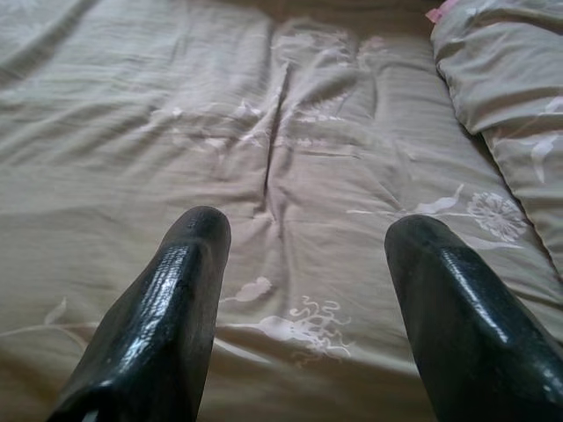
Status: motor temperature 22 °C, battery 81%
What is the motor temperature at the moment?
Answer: 22 °C
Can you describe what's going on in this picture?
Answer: Two dark, rounded gripper fingers reach in from the bottom over a wrinkled beige sheet with a pale floral pattern. A pillow or folded bedding in similar fabric sits at the upper right, with a bit of pink showing near the top. Nothing is held between the fingers.
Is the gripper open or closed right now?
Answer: The gripper is open, with a wide gap between its two fingers.
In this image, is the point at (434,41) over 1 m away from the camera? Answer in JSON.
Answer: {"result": false}
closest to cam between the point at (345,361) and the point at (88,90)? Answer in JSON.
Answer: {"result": "point at (345,361)"}
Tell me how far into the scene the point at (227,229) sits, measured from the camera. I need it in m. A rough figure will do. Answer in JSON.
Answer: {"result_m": 0.10}
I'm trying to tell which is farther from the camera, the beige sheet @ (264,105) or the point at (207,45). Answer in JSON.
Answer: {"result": "point at (207,45)"}
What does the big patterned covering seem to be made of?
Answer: Woven fabric, perhaps cotton
